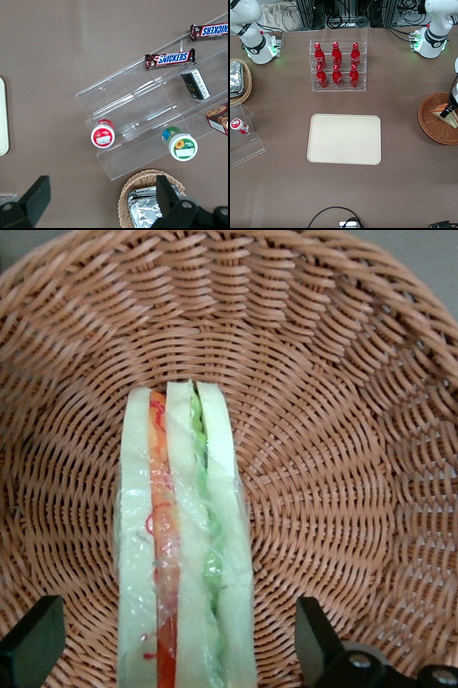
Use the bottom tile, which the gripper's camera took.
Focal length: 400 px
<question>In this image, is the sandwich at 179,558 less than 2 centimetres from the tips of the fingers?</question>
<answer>No.</answer>
